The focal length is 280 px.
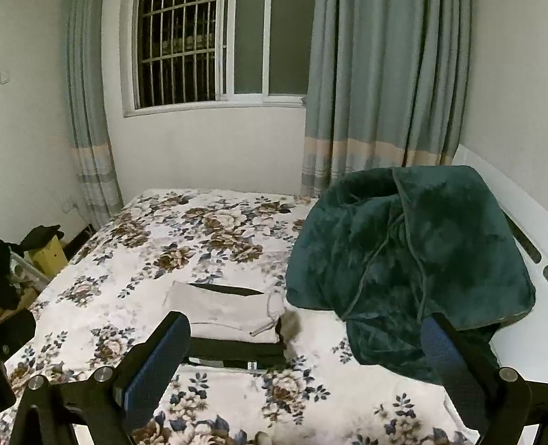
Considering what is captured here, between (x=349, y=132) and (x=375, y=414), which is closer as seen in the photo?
(x=375, y=414)

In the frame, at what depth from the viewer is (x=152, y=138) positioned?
5.820 feet

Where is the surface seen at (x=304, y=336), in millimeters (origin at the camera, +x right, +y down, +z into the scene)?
(87, 342, 790)

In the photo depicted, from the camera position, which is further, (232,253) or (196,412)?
(232,253)

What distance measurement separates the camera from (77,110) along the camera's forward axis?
1560 millimetres

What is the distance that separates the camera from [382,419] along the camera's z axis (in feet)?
1.764

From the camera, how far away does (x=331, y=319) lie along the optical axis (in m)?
0.838

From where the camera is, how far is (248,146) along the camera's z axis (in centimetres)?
166.0

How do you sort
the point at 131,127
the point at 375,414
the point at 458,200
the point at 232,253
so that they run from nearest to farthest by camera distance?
the point at 375,414
the point at 458,200
the point at 232,253
the point at 131,127

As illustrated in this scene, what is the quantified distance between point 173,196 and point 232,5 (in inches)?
48.58

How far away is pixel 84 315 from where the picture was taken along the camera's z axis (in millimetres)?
809

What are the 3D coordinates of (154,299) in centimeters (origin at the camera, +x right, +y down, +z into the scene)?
(-43.1, 26.5, 90.6)

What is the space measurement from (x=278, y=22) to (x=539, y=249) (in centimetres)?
167.9

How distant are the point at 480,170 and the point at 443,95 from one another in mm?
468

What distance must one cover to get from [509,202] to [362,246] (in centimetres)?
61.2

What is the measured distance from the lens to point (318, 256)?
0.925 metres

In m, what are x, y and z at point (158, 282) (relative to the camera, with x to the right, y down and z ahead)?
(-0.439, 0.221, 0.976)

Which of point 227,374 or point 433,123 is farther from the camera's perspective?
point 433,123

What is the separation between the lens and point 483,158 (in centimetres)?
99.0

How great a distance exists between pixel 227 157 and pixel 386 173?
103.2 cm

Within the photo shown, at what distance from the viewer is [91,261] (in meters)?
1.079

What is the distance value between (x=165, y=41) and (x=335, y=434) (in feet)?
7.527

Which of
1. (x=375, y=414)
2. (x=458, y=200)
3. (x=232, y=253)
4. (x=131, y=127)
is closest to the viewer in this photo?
(x=375, y=414)
